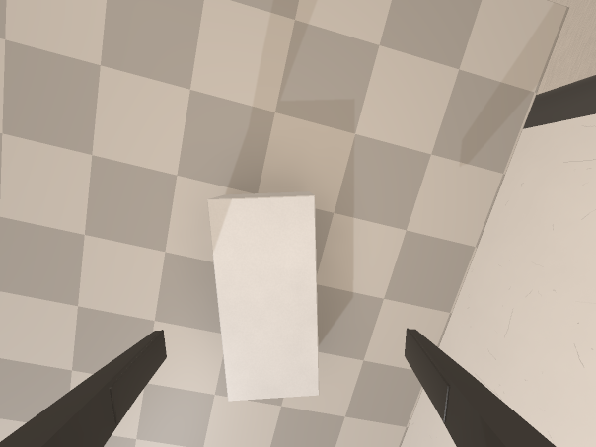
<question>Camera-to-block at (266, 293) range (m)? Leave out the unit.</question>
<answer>0.122</answer>
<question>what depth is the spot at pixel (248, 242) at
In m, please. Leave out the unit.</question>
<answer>0.116</answer>
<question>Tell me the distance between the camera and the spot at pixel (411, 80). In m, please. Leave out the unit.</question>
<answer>0.137</answer>
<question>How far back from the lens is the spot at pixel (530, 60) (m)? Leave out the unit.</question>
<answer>0.138</answer>
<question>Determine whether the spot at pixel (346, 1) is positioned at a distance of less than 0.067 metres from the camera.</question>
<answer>No</answer>
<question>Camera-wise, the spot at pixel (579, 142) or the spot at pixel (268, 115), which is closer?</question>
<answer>spot at pixel (268, 115)</answer>
